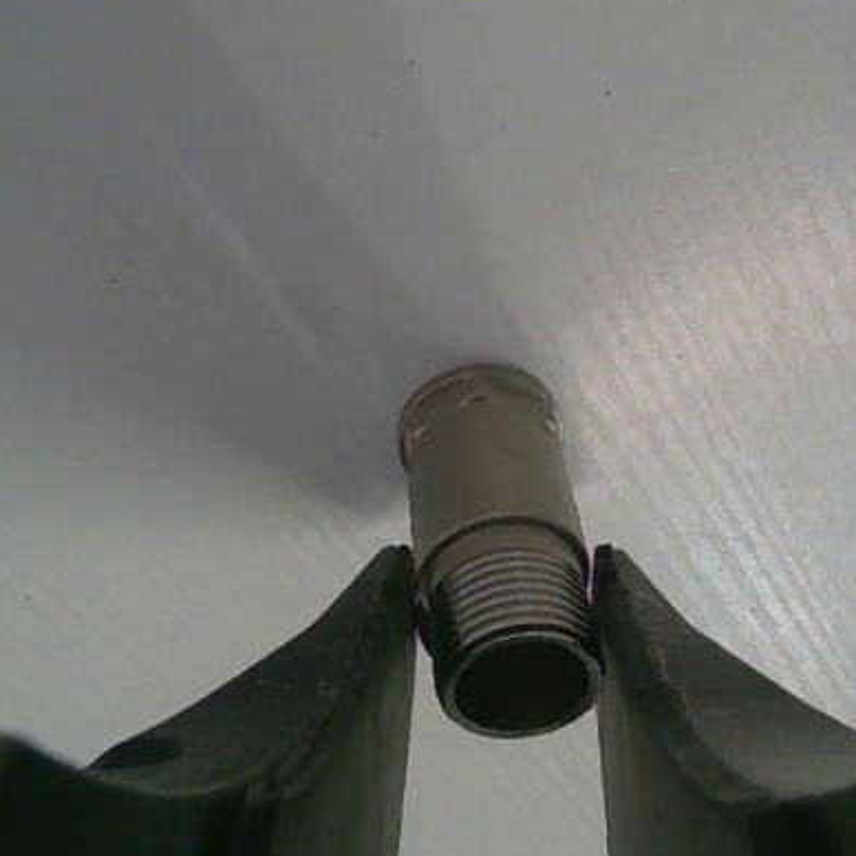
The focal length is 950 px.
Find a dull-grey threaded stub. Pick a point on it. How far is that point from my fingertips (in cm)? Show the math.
Where the fingertips would meet: pixel (504, 564), depth ~ 14.9 cm
Dull-grey threaded stub: pixel (499, 548), depth ~ 12.5 cm
Forward = object depth - fingertip depth = 12.5 - 14.9 = -2.4 cm
Right of the fingertips ~ 0.0 cm
Down from the fingertips ~ -0.5 cm
Distance = sqrt(forward**2 + right**2 + down**2) = sqrt((-2.4)**2 + 0.0**2 + (-0.5)**2) = 2.5 cm
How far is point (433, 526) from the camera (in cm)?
13.0
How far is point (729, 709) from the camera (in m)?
0.083
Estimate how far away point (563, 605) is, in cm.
12.1
